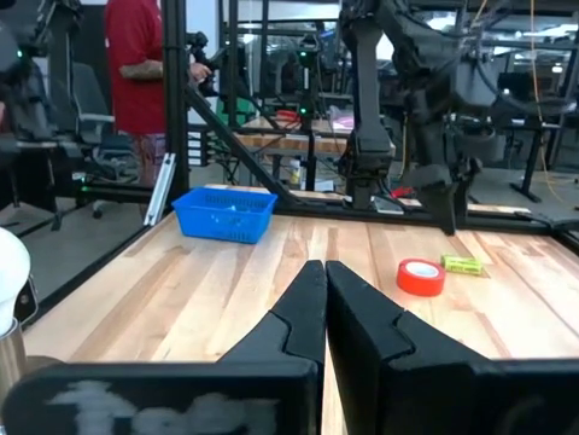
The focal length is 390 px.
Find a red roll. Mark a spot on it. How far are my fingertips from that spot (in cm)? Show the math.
Where the fingertips would meet: pixel (333, 284), depth ≈ 10.9 cm
Red roll: pixel (421, 273), depth ≈ 50.4 cm
Forward = object depth − fingertip depth = 50.4 − 10.9 = 39.5 cm
Right of the fingertips ≈ 15.2 cm
Down from the fingertips ≈ 5.4 cm
Straight-line distance = √(forward² + right² + down²) = √(39.5² + 15.2² + 5.4²) = 42.7 cm
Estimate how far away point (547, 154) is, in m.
3.91
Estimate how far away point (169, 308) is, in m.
0.44
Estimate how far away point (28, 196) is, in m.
3.26
